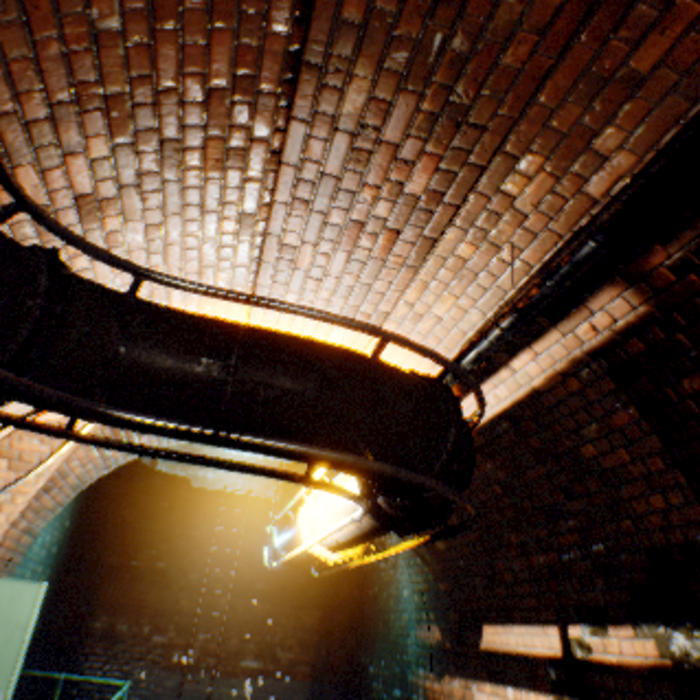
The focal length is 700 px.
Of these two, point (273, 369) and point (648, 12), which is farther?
point (273, 369)

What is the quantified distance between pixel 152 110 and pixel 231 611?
35.3 ft

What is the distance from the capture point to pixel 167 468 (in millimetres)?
27196

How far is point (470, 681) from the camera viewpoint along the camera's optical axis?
265 inches

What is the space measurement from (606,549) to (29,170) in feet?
12.4

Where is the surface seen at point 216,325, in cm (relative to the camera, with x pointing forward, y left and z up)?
(262, 48, 10)

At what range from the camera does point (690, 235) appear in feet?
8.68

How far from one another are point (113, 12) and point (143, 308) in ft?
3.28

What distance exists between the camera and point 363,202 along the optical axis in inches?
123

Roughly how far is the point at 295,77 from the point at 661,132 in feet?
4.48

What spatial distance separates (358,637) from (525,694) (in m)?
6.36

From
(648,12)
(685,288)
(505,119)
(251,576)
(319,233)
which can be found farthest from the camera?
(251,576)

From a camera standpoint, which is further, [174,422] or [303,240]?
[303,240]

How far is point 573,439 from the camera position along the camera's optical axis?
166 inches

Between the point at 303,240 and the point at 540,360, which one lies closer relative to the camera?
the point at 303,240

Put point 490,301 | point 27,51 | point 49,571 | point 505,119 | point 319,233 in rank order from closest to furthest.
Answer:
point 27,51
point 505,119
point 319,233
point 490,301
point 49,571

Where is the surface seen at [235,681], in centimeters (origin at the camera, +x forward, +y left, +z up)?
(1181, 173, -507)

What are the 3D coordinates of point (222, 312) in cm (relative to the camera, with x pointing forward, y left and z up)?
(476, 84, 27)

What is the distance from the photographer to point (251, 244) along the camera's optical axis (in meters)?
3.86

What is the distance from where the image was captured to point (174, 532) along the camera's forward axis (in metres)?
12.3

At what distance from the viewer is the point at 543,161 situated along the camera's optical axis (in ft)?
9.05

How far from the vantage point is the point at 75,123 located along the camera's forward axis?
8.55 ft

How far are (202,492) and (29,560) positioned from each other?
390 cm
